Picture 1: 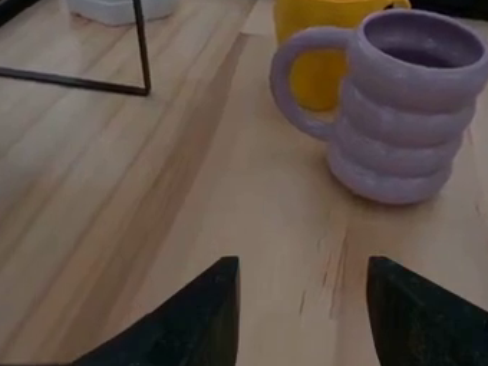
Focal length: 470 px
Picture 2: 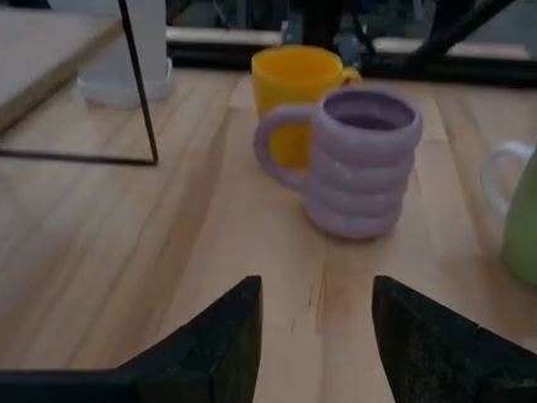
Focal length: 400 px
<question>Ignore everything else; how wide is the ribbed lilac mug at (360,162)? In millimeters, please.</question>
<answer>130</answer>
